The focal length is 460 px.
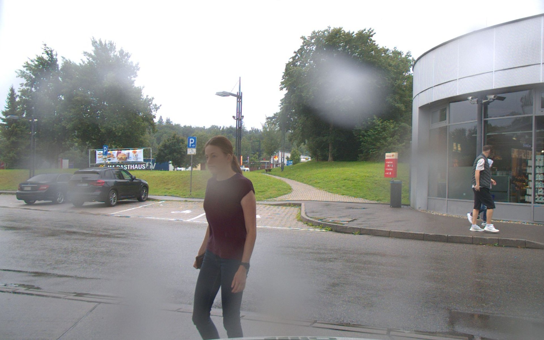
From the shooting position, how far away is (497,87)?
13266 mm

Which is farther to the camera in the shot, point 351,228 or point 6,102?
point 6,102

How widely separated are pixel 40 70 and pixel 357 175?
132 feet

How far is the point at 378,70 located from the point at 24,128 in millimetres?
35703

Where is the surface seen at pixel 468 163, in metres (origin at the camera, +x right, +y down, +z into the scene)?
(4.41, -0.08, 10.49)

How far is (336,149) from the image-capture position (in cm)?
4572

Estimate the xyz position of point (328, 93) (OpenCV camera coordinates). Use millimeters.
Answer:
(4847, -6535, 42508)

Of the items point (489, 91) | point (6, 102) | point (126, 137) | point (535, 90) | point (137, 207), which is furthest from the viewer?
point (126, 137)

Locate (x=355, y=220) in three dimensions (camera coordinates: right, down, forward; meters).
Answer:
(2.19, 1.41, 12.69)

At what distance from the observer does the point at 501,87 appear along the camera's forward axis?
13.2 meters

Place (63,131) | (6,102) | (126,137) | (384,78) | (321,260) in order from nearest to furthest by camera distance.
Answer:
(321,260) → (384,78) → (6,102) → (63,131) → (126,137)

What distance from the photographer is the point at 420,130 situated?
16921mm

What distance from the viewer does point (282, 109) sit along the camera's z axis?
44044 mm

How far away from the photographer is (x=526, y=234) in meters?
10.2

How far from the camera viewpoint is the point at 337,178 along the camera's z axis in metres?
30.1

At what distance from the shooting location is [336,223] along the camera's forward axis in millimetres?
12144

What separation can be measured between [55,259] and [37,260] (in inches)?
12.9

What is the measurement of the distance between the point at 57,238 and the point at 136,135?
50.0 m

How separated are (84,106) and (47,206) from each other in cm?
3255

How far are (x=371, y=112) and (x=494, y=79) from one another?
102 ft

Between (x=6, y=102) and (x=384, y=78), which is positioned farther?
(x=6, y=102)

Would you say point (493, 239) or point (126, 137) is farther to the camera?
point (126, 137)

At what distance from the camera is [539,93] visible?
41.8 feet
